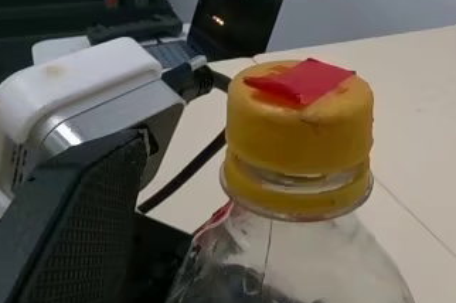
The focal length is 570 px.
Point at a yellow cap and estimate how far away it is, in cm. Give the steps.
Position in the image: (323, 136)
Edges: (227, 134), (371, 144)
Size in the image = sqrt((371 - 227)**2 + (144 - 134)**2) = 144 px
Physical size ~ 2.6 cm
Depth = focal length * physical size / size in the image = 570 * 2.6 / 144 = 10.3 cm
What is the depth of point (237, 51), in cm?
95.8
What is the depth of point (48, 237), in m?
0.07
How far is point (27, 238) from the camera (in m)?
0.06
